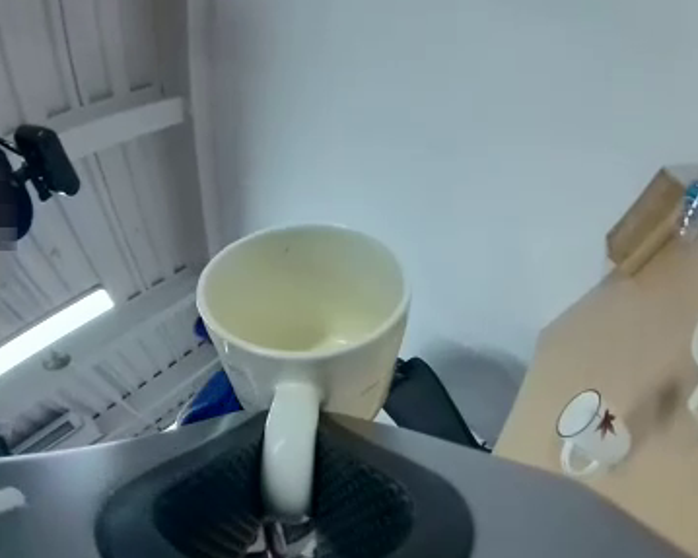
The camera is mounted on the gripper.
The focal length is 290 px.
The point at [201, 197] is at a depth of 5.5 ft.
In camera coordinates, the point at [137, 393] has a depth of 9.2 ft.
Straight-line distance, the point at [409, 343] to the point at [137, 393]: 10.8 ft.
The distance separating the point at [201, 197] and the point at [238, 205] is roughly 1.0 ft.
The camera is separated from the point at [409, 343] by 4.4 ft.
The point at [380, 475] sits 0.2 ft from the camera.
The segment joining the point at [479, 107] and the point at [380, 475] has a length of 2.9 ft.
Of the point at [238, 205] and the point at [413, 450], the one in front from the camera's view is the point at [413, 450].
